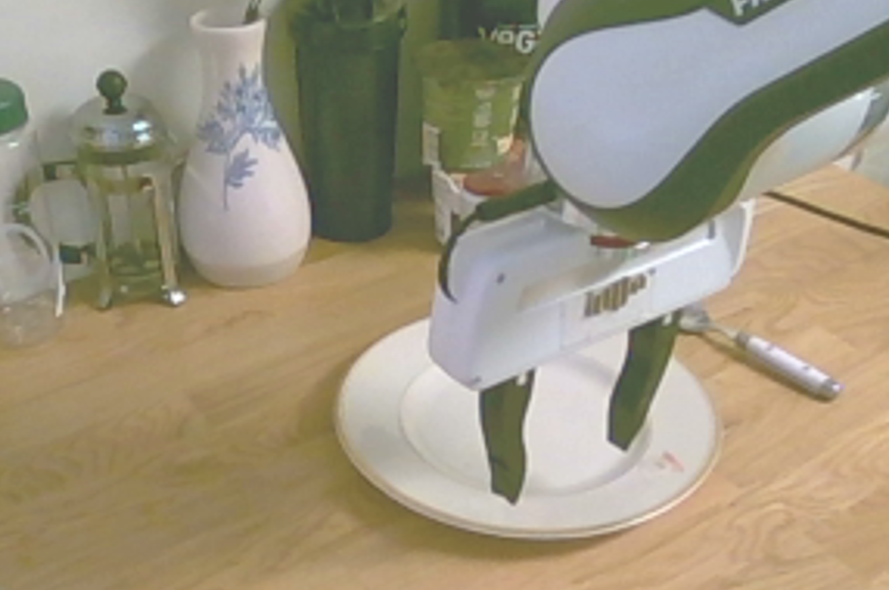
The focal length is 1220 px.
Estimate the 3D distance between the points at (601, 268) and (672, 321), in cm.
8.9
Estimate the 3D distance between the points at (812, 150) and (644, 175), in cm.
7.9
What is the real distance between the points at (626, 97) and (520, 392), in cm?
24.3
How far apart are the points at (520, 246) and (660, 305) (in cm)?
12.5
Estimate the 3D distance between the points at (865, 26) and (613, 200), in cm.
10.8
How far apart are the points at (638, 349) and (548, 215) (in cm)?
13.6
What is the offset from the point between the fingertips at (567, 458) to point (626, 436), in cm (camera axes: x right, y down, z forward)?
3.7, -1.3, 0.9
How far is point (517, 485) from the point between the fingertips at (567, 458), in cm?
5.0
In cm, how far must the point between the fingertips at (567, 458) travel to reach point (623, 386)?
5.4
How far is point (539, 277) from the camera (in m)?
0.608
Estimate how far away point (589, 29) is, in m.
0.441
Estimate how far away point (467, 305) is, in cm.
59.3
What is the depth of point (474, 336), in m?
0.600
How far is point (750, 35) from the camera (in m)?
0.400
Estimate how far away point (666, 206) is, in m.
0.448
